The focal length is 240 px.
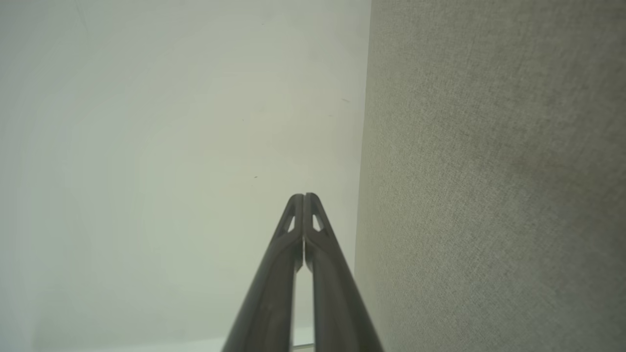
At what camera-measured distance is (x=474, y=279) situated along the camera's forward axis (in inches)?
6.41

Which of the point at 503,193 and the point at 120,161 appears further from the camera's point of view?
the point at 120,161

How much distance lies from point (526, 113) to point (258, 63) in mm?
452

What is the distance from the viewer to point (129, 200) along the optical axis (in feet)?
1.538

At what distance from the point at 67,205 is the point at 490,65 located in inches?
26.91

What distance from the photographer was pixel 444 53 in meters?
0.177

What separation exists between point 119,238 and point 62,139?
0.214m

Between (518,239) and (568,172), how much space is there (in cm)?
4.4

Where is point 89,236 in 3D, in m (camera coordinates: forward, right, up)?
(0.485, -0.466, -0.090)

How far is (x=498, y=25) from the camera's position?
0.129 meters

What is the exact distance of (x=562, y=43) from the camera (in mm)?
98

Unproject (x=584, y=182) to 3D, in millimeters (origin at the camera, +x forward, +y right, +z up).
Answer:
(96, 113, 5)

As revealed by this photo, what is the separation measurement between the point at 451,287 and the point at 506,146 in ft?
0.377

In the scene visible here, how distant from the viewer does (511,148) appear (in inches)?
5.05

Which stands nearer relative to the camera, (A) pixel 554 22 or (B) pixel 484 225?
(A) pixel 554 22

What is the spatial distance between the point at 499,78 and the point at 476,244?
10.2cm

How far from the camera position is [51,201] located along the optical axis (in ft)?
1.506

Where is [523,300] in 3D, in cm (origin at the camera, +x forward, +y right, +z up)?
(12.8, 11.5, -5.9)

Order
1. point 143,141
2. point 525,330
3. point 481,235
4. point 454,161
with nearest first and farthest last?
point 525,330 → point 481,235 → point 454,161 → point 143,141

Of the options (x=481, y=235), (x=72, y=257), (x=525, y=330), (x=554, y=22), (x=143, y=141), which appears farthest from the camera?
(x=72, y=257)

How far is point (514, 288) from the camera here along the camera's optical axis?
0.437 feet

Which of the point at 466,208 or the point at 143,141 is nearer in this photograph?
the point at 466,208

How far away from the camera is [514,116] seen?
12.5 cm
